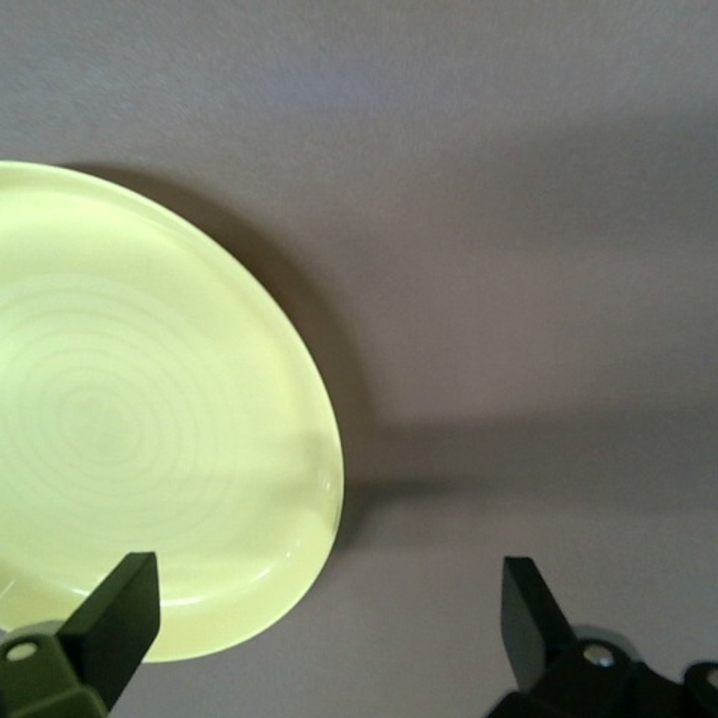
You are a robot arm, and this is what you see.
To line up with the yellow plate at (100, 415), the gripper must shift left.
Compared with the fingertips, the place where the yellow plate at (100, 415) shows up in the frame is higher.
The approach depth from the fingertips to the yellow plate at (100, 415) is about 43 mm.
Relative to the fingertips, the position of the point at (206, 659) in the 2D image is lower.
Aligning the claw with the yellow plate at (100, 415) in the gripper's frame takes 84 mm to the left and 35 mm up.
